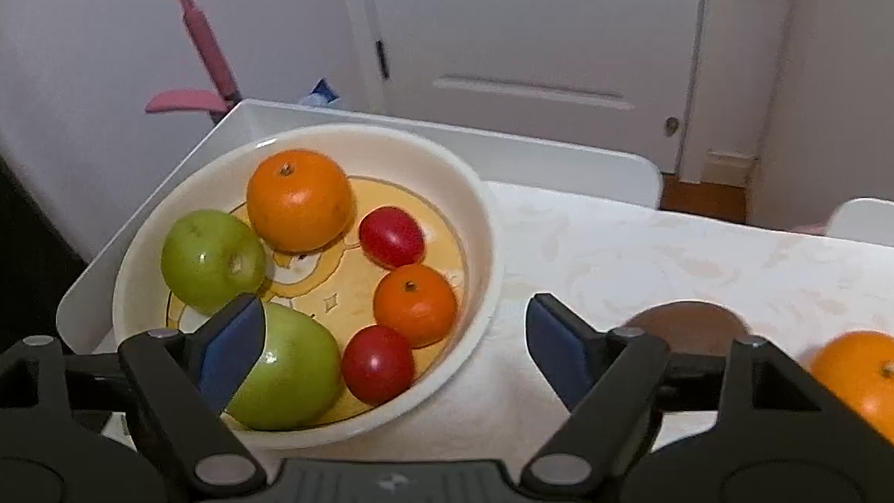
Prompt: Please work out how wide the large orange at (299, 200) is. Use inches. Leave out the unit.
Response: 2.3

Prompt: How far is the large orange at (299, 200) to the cream bowl at (478, 234) (inches)? Leave out the unit.
Response: 3.7

